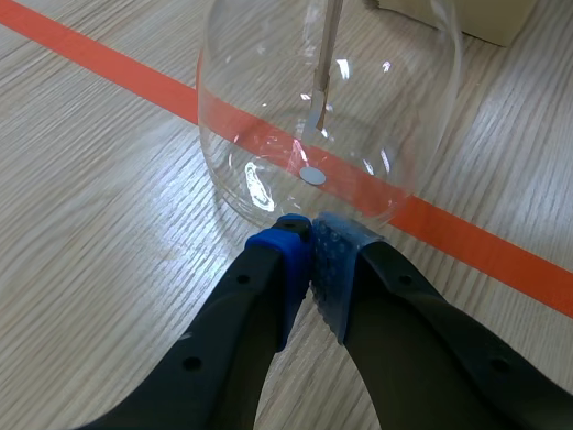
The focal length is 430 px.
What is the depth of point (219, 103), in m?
0.219
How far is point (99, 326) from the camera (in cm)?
16.0
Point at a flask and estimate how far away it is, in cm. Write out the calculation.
Pixel: (406, 108)
Edge pixels: (196, 83), (459, 83)
Size in pixels = 459 - 196 = 263 px
Actual size ~ 14.3 cm
Distance = focal length * actual size / size in pixels = 430 * 14.3 / 263 = 23.4 cm
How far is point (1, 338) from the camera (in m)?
0.156
